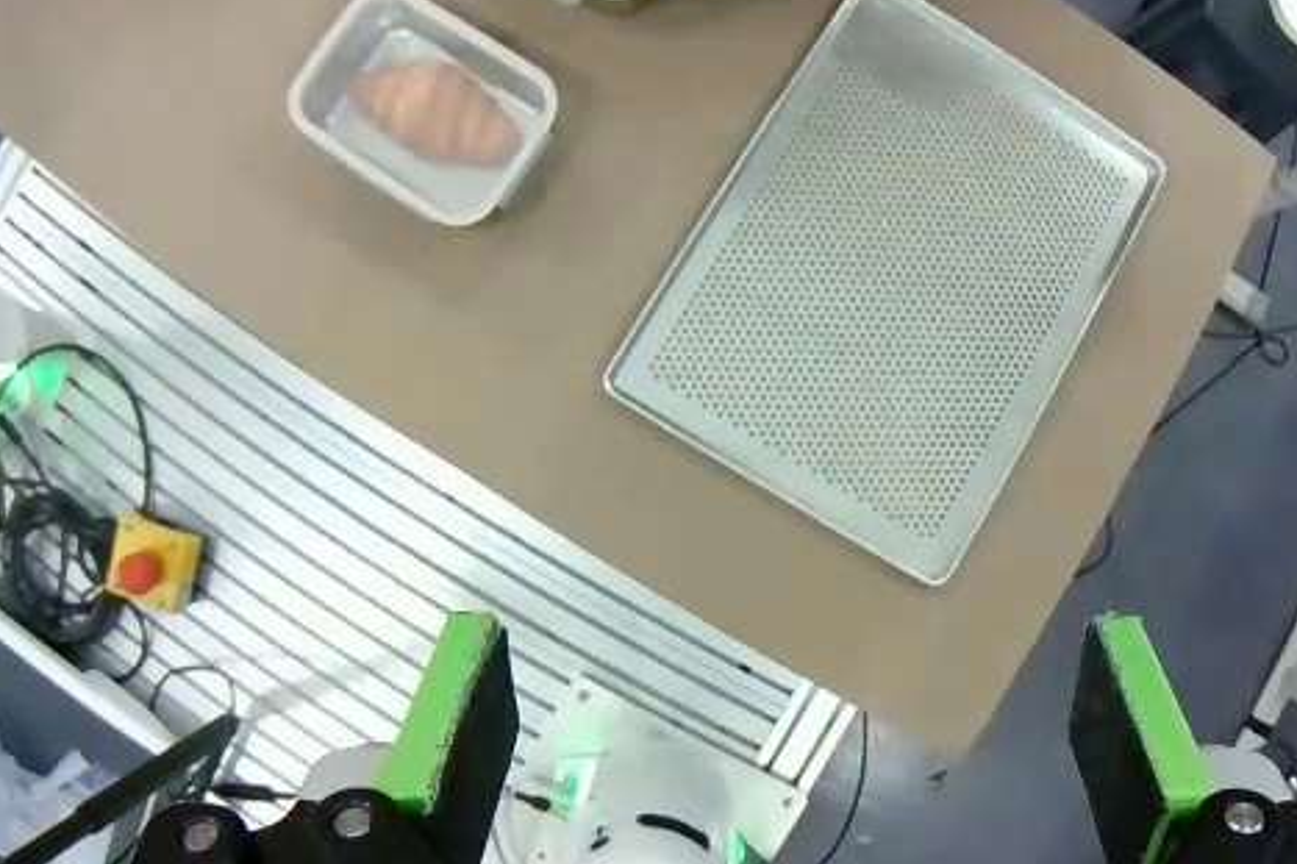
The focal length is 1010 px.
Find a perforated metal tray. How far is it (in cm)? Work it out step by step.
Pixel: (867, 318)
Edges: (769, 489), (1027, 67)
Apparent span = √((1027 − 769)² + (489 − 67)²) = 495 px
Actual span ≈ 40.6 cm
Depth = focal length × actual span / apparent span = 1010 × 40.6 / 495 = 82.8 cm
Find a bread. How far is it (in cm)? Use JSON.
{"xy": [431, 109], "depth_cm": 70.7}
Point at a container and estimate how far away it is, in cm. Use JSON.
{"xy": [387, 29], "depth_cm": 73.0}
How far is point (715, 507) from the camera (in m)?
0.754
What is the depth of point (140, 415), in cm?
82.7
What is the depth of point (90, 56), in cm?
71.1
